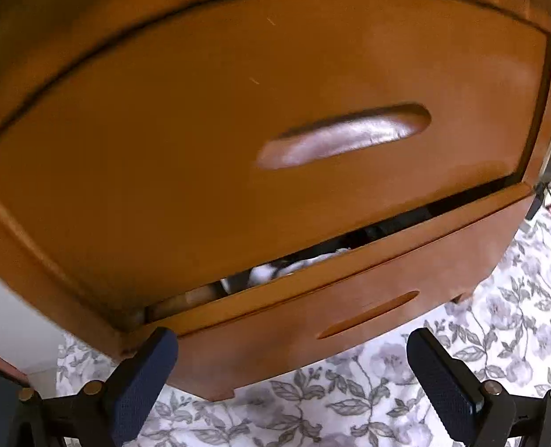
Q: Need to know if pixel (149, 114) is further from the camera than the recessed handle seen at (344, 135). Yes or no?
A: no
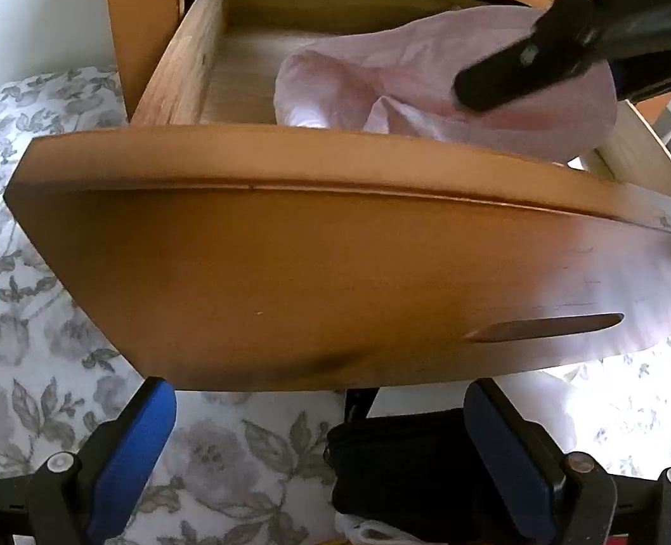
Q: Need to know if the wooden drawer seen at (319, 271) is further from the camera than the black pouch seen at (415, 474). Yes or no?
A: no
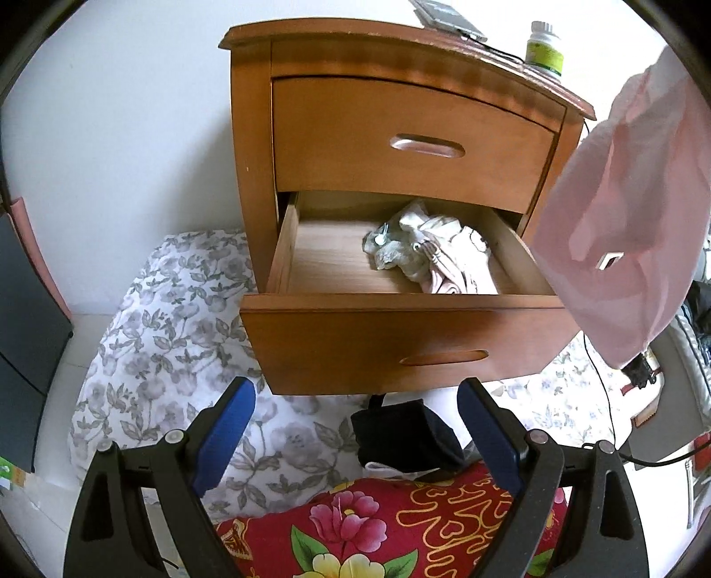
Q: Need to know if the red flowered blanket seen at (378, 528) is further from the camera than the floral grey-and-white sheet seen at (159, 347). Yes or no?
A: no
